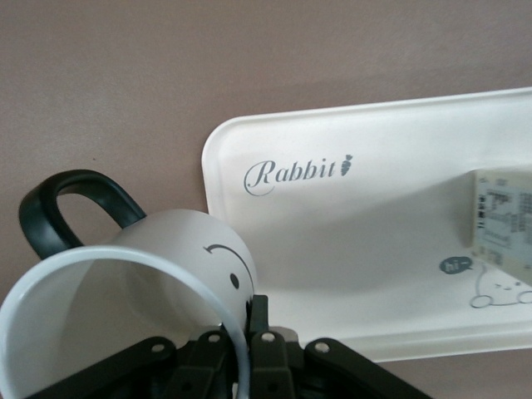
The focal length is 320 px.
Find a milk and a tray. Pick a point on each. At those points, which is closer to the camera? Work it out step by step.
Milk: pixel (502, 221), depth ~ 21.8 cm
Tray: pixel (374, 209), depth ~ 26.4 cm
Comparison: 21.8 < 26.4
Closer to the camera: milk
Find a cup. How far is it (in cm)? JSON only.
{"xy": [184, 258], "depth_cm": 11.8}
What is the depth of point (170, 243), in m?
0.124
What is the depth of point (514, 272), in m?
0.203
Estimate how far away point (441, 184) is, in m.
0.259
